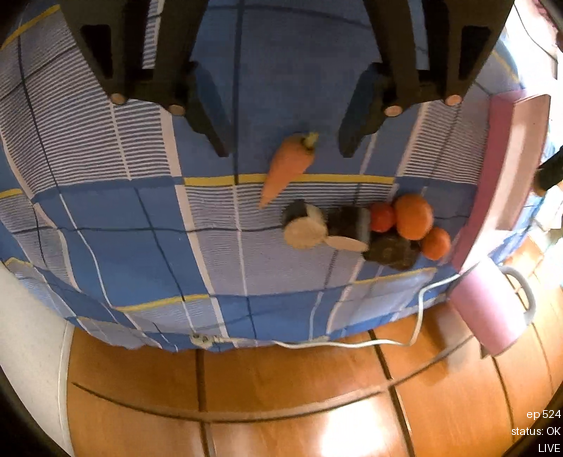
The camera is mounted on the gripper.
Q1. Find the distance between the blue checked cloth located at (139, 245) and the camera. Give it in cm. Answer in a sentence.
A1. The distance from the camera to the blue checked cloth located at (139, 245) comes out to 16.3 cm.

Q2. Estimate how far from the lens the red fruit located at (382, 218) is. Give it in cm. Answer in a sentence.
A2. From the lens, the red fruit located at (382, 218) is about 16.2 cm away.

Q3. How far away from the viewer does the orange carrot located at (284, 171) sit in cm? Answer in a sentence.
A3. From the lens, the orange carrot located at (284, 171) is about 12.7 cm away.

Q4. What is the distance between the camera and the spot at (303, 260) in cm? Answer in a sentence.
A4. The spot at (303, 260) sits 20.9 cm from the camera.

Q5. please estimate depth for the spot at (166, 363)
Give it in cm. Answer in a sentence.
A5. The camera depth at the spot at (166, 363) is 31.5 cm.

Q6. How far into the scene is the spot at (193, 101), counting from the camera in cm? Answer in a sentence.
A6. Relative to the camera, the spot at (193, 101) sits at a depth of 6.4 cm.

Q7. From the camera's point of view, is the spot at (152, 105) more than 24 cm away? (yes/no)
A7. no

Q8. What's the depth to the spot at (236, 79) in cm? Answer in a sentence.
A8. The z-distance from the camera to the spot at (236, 79) is 9.9 cm.

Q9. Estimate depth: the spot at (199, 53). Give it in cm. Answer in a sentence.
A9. The spot at (199, 53) lies at roughly 8.4 cm from the camera.

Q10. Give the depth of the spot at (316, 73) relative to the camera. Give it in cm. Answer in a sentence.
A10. The range from the camera to the spot at (316, 73) is 10.3 cm.

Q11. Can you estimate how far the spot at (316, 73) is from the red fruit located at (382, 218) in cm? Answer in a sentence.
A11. The real-world distance between the red fruit located at (382, 218) and the spot at (316, 73) is approximately 11.9 cm.

